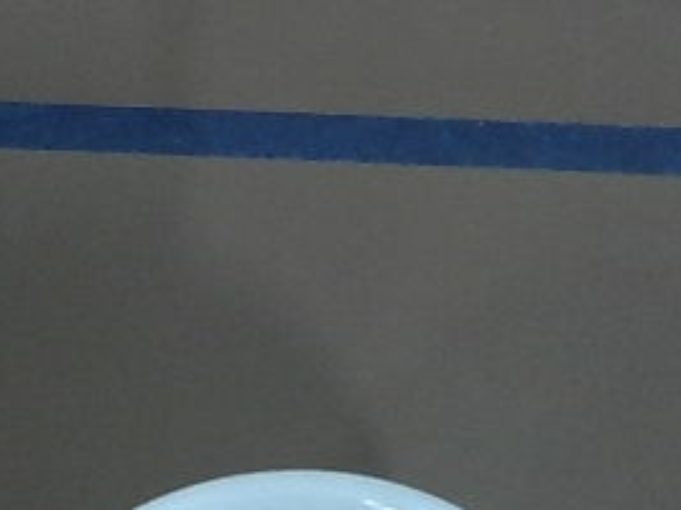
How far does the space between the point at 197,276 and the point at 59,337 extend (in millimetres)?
31

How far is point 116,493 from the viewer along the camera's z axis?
9.39 inches

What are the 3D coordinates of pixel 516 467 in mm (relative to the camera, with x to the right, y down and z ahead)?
(35, 43, 242)

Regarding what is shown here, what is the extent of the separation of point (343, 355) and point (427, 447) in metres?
0.025

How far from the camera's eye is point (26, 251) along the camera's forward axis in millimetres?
241

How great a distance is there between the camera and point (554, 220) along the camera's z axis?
24.5cm

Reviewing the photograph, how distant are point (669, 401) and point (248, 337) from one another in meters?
0.085

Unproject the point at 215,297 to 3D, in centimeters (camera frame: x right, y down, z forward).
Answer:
(-2.6, 0.9, 24.1)

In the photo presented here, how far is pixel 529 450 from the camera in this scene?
0.242 m

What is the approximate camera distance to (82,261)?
24.1 cm

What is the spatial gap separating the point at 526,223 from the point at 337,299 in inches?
1.62

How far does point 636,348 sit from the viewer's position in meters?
0.244

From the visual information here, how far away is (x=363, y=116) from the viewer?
245 millimetres

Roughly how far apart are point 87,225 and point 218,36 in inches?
1.87

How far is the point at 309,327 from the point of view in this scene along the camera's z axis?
0.793 ft

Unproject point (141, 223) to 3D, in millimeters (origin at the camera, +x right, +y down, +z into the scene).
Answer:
(-41, -7, 242)

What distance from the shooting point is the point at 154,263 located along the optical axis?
24.1 centimetres

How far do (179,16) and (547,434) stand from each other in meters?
0.114
